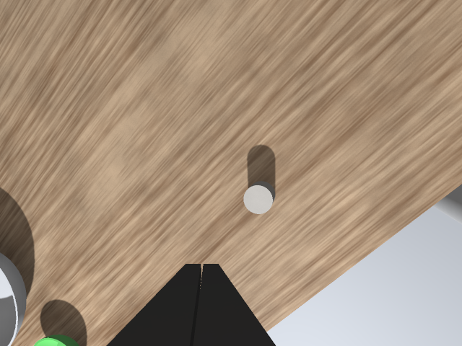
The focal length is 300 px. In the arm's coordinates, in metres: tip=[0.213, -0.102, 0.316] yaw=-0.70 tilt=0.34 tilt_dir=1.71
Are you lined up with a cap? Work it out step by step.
Cap: at (259, 197)
Spot straight below the gripper: (275, 170)
Offset right in the image: about -0.014 m
Offset up in the image: about -0.026 m
Image right, in the arm's axes = (cos(yaw), sin(yaw)) = (cos(-0.70), sin(-0.70)) = (0.765, -0.644)
Image up, in the arm's axes = (-sin(yaw), cos(yaw)) = (0.644, 0.765)
Move = offset right * image right + offset up * image up = -0.014 * (0.765, -0.644) + (-0.026) * (0.644, 0.765) = (-0.027, -0.011) m
Target = tip + move = (0.213, -0.102) + (-0.027, -0.011) = (0.186, -0.113) m
Length of the move = sqrt((-0.027)^2 + (-0.011)^2) = 0.029 m
Lined up (within 0.02 m)? 0.029 >= 0.02, so no
